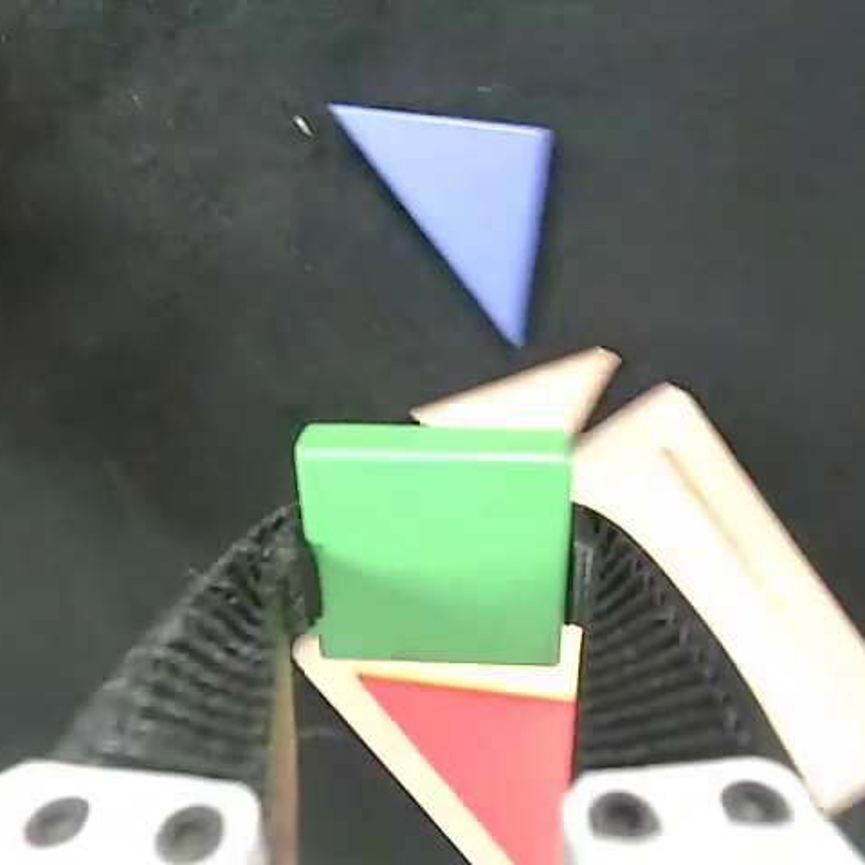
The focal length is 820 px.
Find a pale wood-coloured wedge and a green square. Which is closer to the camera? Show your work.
Pale wood-coloured wedge: at (655, 469), depth ~ 20.8 cm
Green square: at (435, 527), depth ~ 11.6 cm
Compare the depths: 11.6 < 20.8
Answer: green square
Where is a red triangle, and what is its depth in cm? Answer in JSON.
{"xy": [500, 748], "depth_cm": 22.3}
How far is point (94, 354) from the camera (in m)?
0.201
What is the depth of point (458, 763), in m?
0.224
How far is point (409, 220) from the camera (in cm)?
19.4
